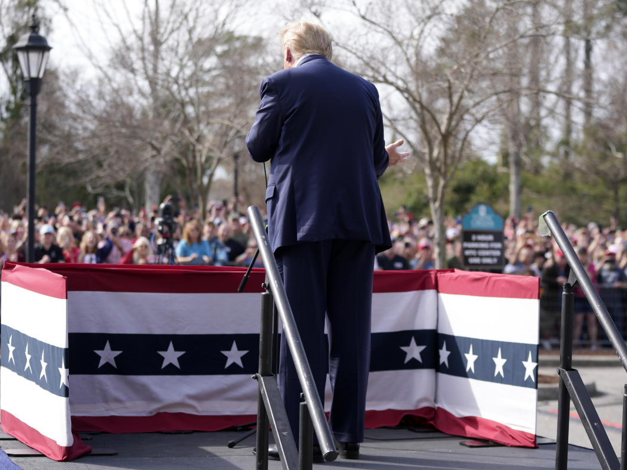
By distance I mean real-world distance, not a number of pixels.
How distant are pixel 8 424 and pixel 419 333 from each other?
254 cm

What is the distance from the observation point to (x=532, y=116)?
14.4 meters

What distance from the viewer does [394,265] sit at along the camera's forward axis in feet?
41.3

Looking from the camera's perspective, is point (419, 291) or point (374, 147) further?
point (419, 291)

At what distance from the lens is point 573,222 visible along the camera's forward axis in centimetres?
3531

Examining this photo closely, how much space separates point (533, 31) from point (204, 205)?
12649mm

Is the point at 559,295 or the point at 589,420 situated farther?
the point at 559,295

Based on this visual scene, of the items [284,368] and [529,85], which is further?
[529,85]

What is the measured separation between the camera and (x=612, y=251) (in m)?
14.1

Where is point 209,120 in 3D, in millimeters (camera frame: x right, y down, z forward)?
(-2587, -2842, 20450)

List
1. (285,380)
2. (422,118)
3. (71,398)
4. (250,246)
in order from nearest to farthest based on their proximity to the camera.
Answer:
(285,380), (71,398), (422,118), (250,246)

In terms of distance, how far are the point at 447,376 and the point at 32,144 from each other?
7.69 m

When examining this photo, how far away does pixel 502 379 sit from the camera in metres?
4.83

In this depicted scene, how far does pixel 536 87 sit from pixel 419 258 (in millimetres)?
3337

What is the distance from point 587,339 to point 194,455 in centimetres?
1078

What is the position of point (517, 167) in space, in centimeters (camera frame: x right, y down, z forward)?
(684, -228, 2772)

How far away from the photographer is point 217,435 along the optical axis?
4.79 m

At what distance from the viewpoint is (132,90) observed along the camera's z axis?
19.5 m

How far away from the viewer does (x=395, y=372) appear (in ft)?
17.3

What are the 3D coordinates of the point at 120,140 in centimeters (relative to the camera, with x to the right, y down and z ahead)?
(-480, -235, 2047)

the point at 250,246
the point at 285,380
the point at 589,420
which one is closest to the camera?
the point at 589,420

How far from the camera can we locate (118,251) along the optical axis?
12343mm

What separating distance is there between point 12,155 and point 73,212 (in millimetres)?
14857
